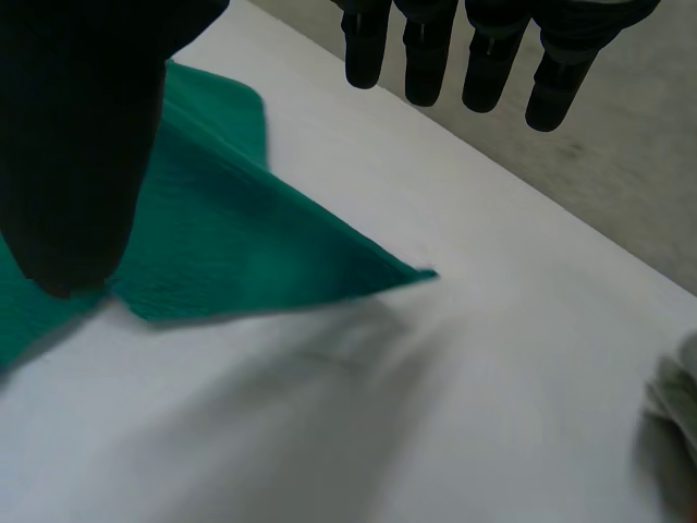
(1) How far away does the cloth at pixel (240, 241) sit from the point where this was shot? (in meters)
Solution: 0.263m.
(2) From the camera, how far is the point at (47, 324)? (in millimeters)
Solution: About 191mm.
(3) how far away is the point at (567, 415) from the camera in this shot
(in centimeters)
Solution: 28.0cm, roughly.
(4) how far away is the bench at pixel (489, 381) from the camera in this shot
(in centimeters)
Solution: About 27.4cm.
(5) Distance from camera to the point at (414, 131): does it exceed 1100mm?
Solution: No.
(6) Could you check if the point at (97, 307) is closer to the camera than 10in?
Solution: Yes.
